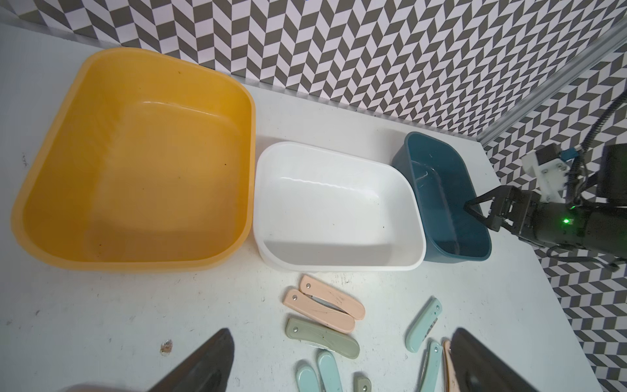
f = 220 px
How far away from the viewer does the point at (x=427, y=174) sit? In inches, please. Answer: 20.7 inches
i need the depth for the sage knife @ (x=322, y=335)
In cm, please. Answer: 27.7 centimetres
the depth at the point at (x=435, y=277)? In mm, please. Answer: 402 millimetres
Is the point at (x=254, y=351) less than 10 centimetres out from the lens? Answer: no
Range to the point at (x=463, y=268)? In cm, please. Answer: 44.4 centimetres
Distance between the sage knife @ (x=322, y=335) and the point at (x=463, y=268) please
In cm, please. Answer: 32.6 centimetres
